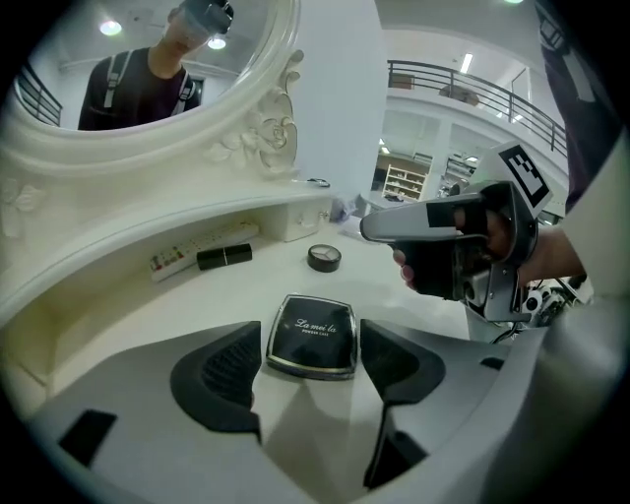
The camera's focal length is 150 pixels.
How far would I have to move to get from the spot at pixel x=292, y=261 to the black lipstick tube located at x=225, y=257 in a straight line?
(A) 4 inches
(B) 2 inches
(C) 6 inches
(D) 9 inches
A
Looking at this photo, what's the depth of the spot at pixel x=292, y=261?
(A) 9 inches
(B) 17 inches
A
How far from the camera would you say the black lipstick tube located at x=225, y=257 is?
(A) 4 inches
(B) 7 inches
B
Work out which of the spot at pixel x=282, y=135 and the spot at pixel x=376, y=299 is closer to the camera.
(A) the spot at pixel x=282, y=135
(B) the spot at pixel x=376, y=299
B
